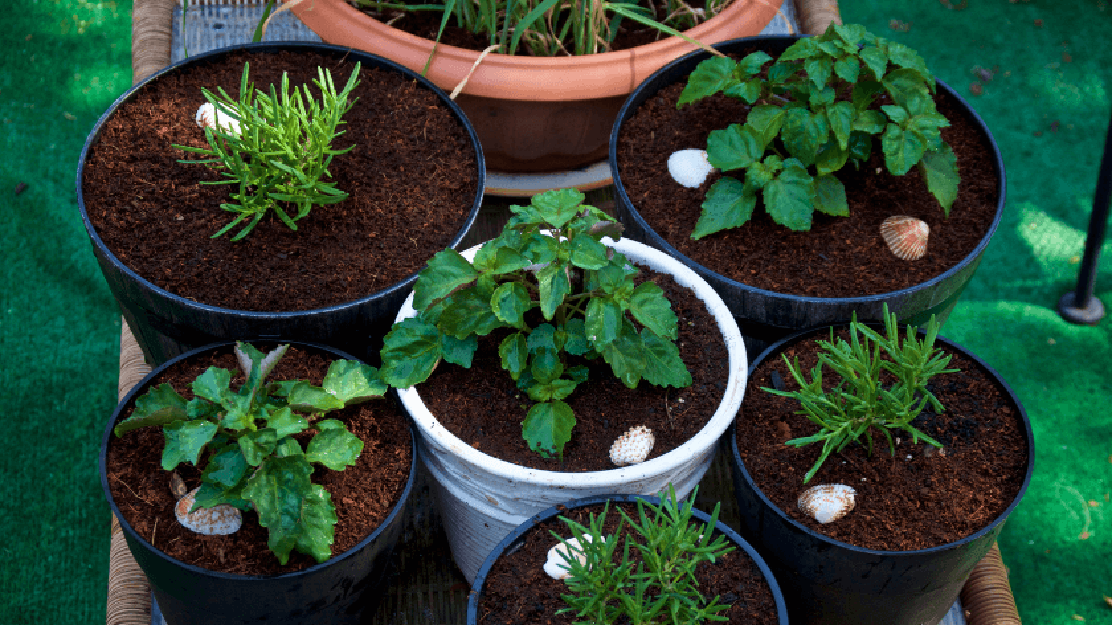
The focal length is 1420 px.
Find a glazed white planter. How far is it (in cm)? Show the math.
Location: (530, 491)
Edge pixels: (442, 513), (744, 348)
Size in pixels = √((744 − 442)² + (513 − 348)²) = 344 px
Physical size ≈ 24.1 cm
Depth = focal length × physical size / size in pixels = 1420 × 24.1 / 344 = 99.5 cm
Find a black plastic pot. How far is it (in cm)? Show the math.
Location: (216, 325)
Edge pixels: (121, 309), (482, 178)
Size in pixels = √((482 − 121)² + (309 − 178)²) = 384 px
Physical size ≈ 28.4 cm
Depth = focal length × physical size / size in pixels = 1420 × 28.4 / 384 = 105.0 cm
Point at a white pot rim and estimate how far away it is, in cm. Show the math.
Location: (624, 472)
Edge pixels: (430, 450), (743, 344)
Size in pixels = √((743 − 430)² + (450 − 344)²) = 330 px
Physical size ≈ 23.0 cm
Depth = focal length × physical size / size in pixels = 1420 × 23.0 / 330 = 99.0 cm
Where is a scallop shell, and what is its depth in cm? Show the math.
Location: (207, 517)
Edge pixels: (174, 507), (241, 525)
Size in pixels = √((241 − 174)² + (525 − 507)²) = 69 px
Physical size ≈ 4.6 cm
Depth = focal length × physical size / size in pixels = 1420 × 4.6 / 69 = 94.7 cm
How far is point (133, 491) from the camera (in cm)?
95.7
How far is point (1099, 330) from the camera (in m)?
1.475
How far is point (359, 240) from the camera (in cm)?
109.8
